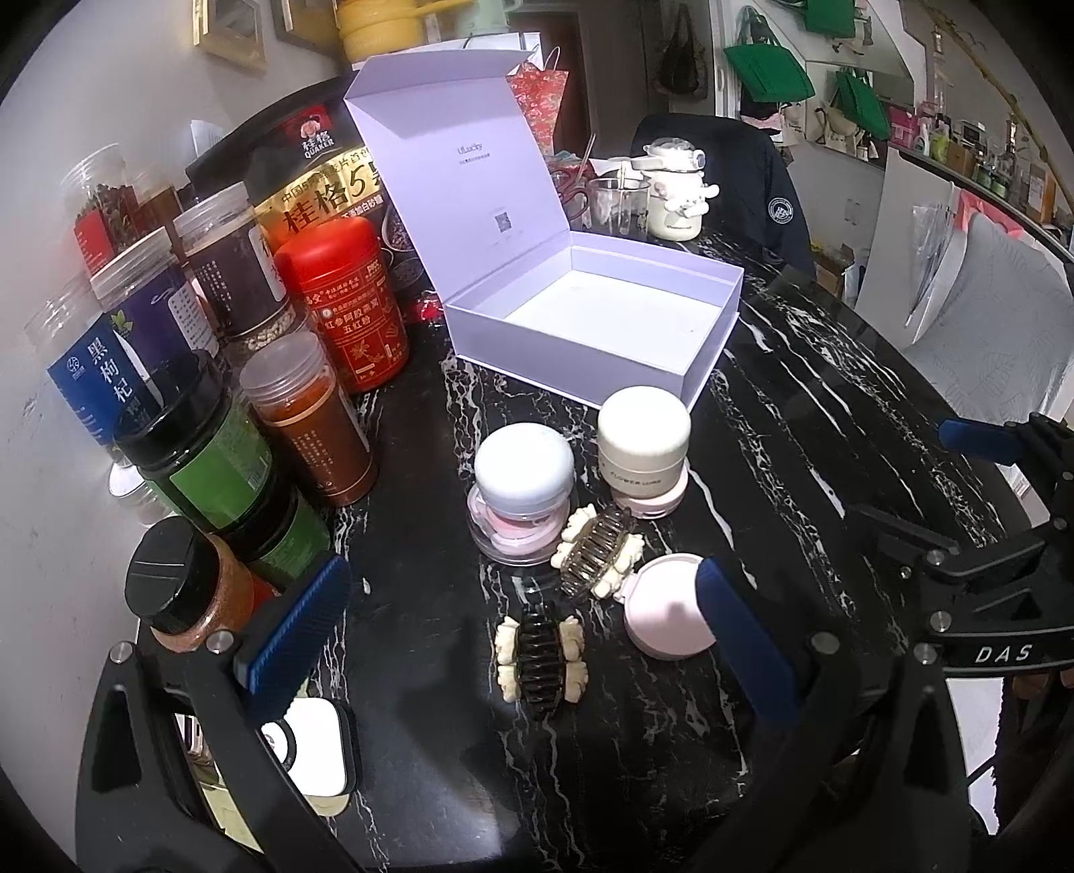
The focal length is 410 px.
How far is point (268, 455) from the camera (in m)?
0.203
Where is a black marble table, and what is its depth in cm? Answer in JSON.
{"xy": [771, 430], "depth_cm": 29.0}
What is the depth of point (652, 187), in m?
0.522
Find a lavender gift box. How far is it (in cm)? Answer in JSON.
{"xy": [591, 315], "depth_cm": 42.5}
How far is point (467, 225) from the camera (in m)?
0.365
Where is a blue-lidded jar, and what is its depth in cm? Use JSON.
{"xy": [524, 470], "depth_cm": 19.5}
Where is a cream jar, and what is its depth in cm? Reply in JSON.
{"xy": [644, 437], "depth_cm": 21.2}
